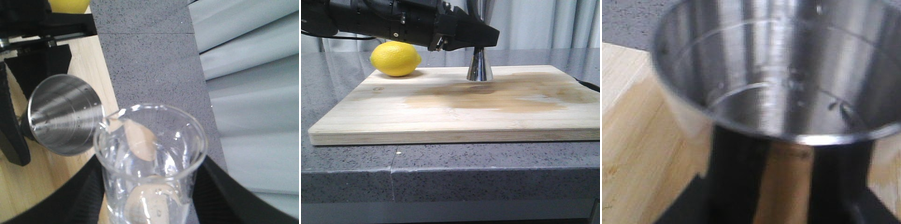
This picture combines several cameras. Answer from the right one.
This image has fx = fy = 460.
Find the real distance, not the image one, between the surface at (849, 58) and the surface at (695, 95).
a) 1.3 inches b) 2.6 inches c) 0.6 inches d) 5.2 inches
a) 1.3 inches

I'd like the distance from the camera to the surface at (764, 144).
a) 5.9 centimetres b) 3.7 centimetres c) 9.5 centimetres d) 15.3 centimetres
a) 5.9 centimetres

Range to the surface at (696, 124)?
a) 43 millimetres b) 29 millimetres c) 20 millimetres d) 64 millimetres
d) 64 millimetres

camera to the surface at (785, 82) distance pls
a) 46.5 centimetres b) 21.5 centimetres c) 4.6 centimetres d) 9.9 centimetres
d) 9.9 centimetres

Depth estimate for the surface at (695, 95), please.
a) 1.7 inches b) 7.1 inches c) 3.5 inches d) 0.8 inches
c) 3.5 inches

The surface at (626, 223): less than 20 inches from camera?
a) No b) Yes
b) Yes

